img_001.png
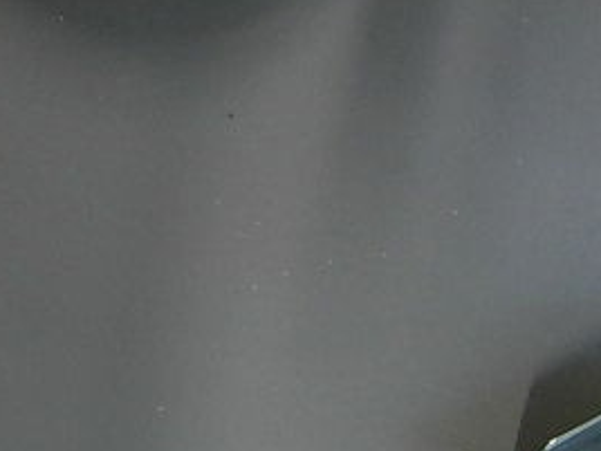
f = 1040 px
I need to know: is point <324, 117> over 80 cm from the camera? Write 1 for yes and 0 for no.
0

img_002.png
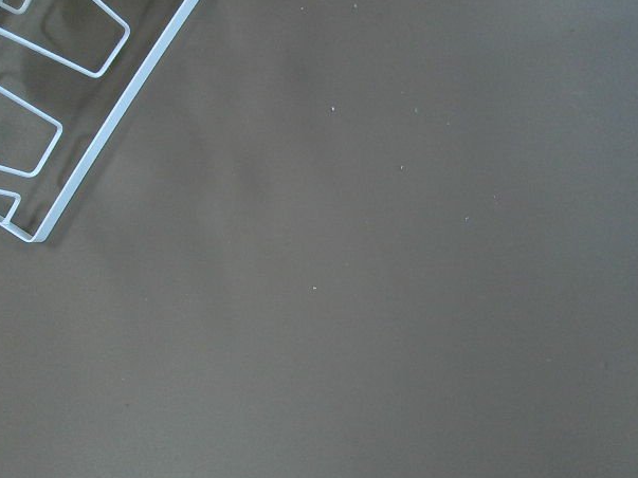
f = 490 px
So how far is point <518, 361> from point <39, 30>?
Approximately 41.7 cm.

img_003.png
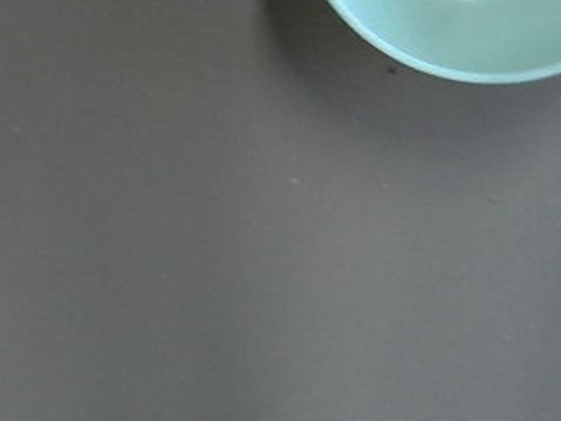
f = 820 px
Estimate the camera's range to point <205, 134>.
Approximately 32.8 cm.

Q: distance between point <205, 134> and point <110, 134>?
Approximately 3.8 cm.

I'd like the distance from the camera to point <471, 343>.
Approximately 33.7 cm.

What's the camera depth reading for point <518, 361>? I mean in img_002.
Approximately 35.5 cm.

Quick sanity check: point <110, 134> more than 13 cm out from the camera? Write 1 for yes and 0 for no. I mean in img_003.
1

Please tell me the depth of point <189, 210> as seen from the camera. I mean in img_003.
Approximately 33.1 cm.

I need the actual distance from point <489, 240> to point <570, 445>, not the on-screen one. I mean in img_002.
Approximately 15.9 cm.

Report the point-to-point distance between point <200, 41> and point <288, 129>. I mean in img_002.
Approximately 9.2 cm.

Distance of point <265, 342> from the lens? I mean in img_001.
Approximately 33.5 cm.

